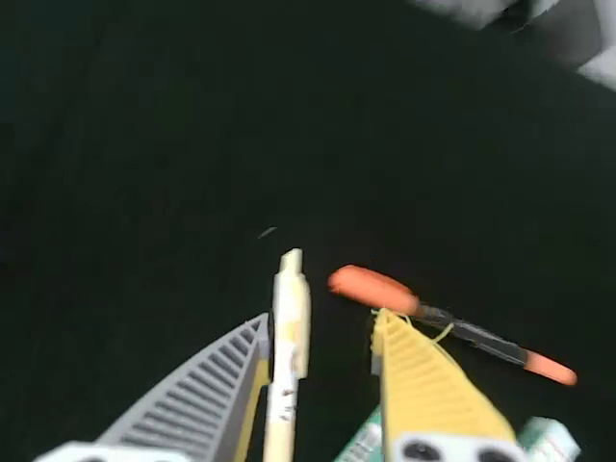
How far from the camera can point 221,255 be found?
0.234 meters

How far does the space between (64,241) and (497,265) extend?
25.0cm

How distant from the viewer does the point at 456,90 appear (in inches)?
12.15

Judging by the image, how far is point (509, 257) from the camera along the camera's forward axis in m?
0.282

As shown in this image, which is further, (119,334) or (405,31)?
(405,31)

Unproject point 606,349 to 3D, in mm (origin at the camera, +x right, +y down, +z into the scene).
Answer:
(201, 80, 284)

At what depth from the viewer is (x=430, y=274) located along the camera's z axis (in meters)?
0.262

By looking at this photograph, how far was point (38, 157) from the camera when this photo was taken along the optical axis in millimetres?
226

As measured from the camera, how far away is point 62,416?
19.2 centimetres

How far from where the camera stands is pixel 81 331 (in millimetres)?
203

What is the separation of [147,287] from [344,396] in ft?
0.377

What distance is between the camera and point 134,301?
214mm

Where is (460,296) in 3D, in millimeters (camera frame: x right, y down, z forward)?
(99, 42, 265)

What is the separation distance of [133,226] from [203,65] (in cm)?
11.2

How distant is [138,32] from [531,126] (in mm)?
277

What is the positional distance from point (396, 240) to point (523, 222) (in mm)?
98

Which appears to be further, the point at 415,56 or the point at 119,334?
the point at 415,56

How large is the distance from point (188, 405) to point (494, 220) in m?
0.251

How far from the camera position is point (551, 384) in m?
0.268

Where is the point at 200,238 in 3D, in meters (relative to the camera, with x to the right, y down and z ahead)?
(-0.052, 0.006, 0.235)
